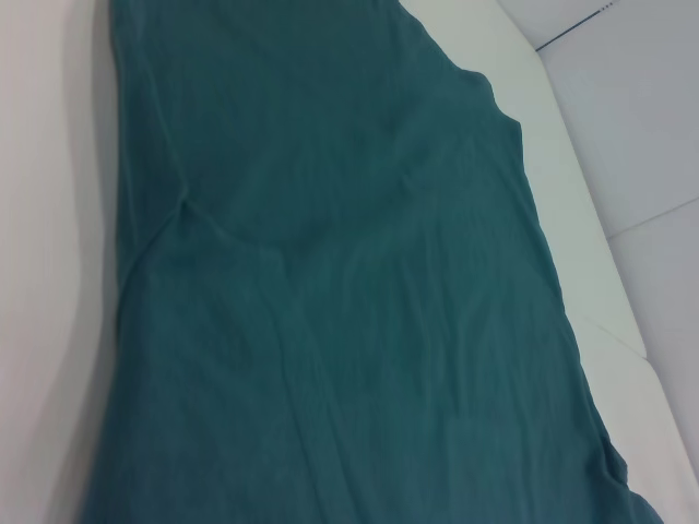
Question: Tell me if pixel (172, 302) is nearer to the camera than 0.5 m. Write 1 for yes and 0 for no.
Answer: 1

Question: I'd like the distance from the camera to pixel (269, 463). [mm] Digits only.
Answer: 264

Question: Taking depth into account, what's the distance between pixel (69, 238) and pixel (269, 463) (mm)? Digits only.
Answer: 114

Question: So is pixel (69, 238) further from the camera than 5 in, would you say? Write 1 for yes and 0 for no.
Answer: 1

